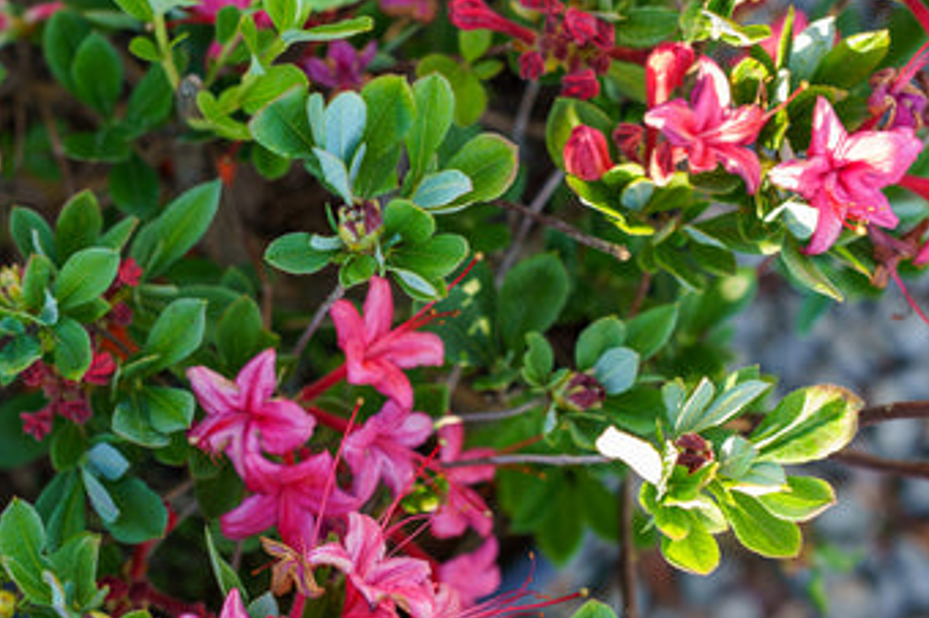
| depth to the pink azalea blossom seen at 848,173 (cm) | 41 |
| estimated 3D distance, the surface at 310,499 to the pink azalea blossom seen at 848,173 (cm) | 15 |
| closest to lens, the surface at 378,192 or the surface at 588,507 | surface at 378,192 |
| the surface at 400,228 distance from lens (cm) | 42 |
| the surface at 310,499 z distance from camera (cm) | 43 |
